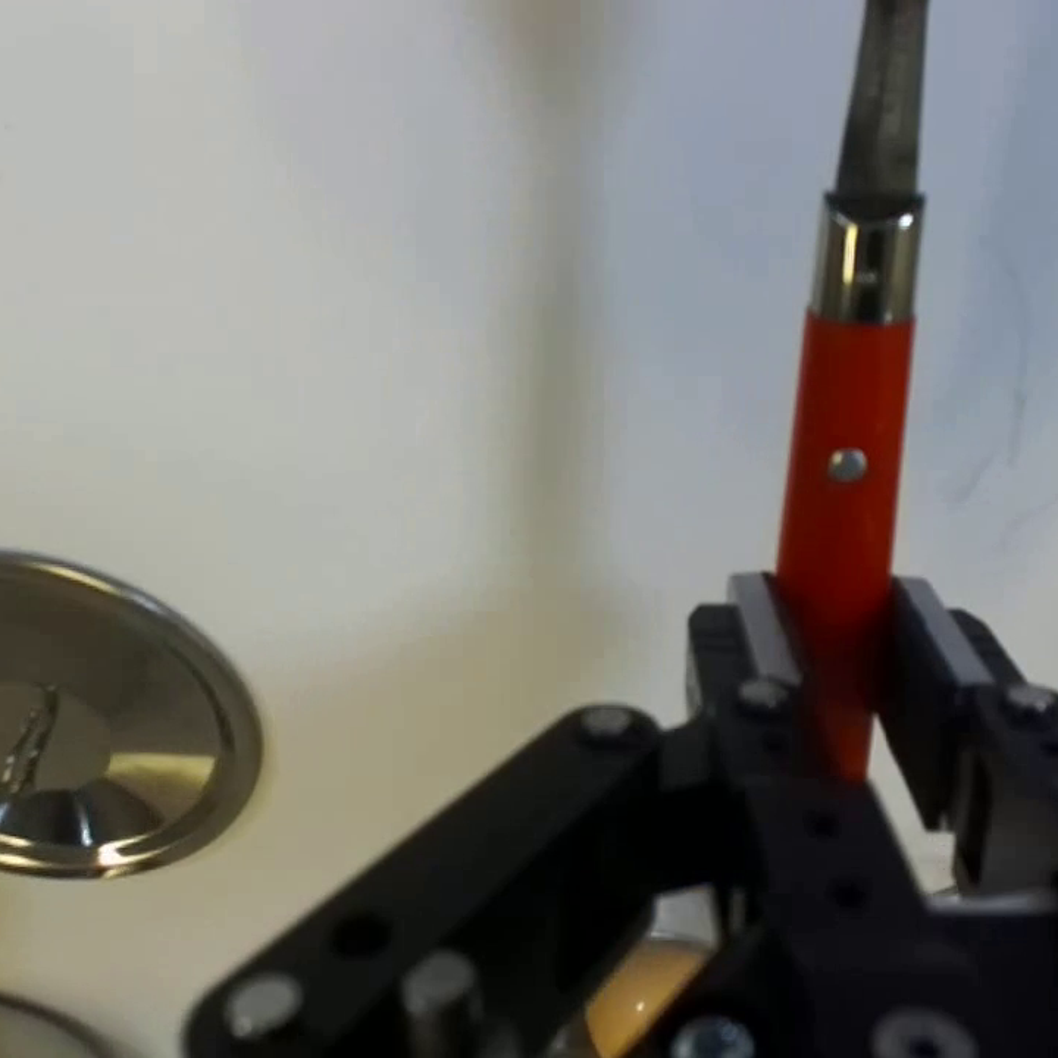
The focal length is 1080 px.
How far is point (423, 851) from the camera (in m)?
0.10
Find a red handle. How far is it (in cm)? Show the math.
Position in the image: (853, 372)
Endpoints: (780, 542), (893, 551)
Span in the image = √((893 − 780)² + (551 − 542)²) = 113 px
Actual span ≈ 1.6 cm
Distance = focal length × actual span ÷ span in the image = 1080 × 1.6 ÷ 113 = 15.3 cm
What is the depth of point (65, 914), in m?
0.30
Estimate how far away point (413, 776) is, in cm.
27.0
